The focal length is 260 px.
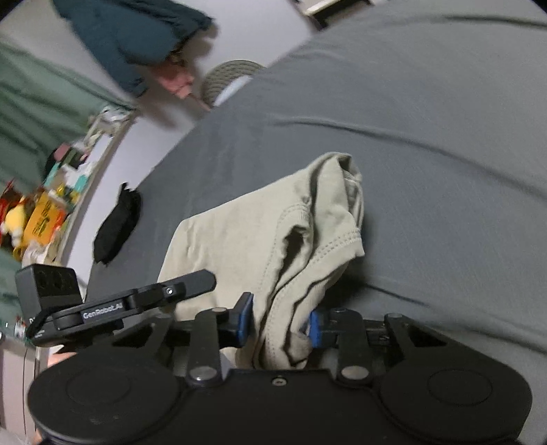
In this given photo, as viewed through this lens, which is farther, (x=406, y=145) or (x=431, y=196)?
(x=406, y=145)

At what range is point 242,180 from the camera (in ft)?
1.002

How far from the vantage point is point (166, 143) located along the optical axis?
131.3 cm

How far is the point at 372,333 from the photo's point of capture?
0.077 metres

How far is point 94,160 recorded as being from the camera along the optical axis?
2.982ft

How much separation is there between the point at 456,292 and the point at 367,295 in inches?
2.25

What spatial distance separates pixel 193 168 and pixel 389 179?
347 millimetres

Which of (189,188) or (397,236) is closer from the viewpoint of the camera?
(397,236)

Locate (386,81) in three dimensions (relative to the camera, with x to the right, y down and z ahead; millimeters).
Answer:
(117, -150, 223)

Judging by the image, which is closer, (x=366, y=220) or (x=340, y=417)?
(x=340, y=417)

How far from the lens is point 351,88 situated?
0.835 feet

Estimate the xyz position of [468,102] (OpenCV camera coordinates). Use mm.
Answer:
(161, -104, 152)

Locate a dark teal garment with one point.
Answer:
(133, 34)

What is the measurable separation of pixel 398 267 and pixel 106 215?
104.0 centimetres

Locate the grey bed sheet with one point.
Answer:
(431, 135)

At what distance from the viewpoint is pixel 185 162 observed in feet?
1.563

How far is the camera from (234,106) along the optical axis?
1.470 feet

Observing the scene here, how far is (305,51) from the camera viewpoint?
0.379 meters

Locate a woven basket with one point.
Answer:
[230, 79]

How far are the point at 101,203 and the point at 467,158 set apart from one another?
1106 mm
